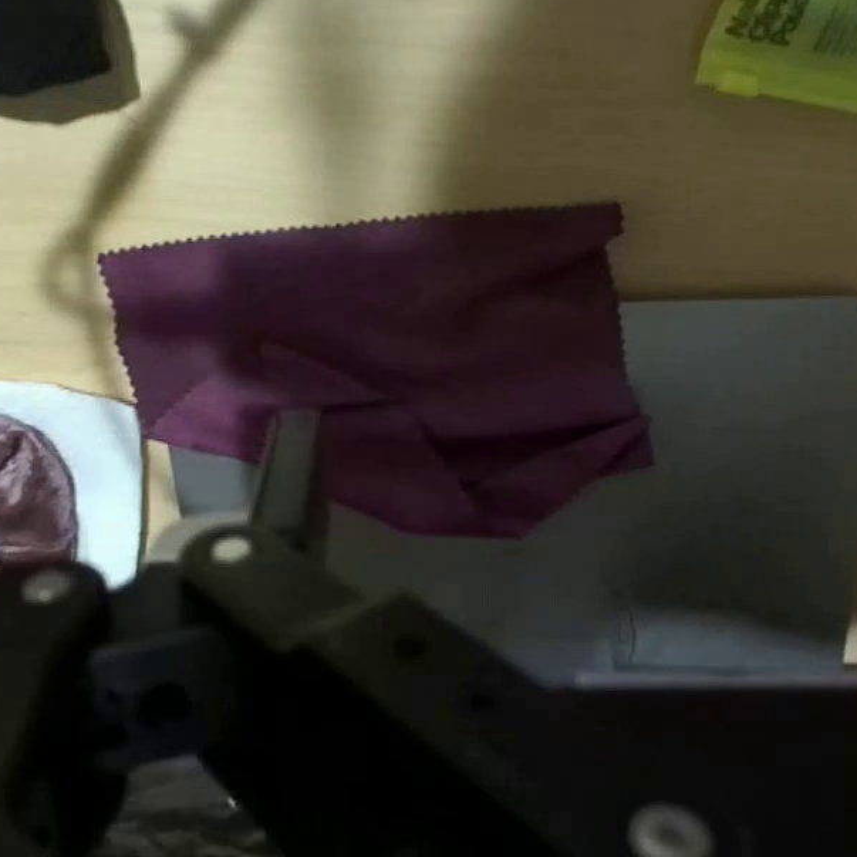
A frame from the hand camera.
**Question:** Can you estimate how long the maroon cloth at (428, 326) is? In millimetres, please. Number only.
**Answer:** 166

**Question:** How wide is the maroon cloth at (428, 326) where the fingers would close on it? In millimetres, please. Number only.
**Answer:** 100

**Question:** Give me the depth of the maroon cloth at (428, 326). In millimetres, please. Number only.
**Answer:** 341

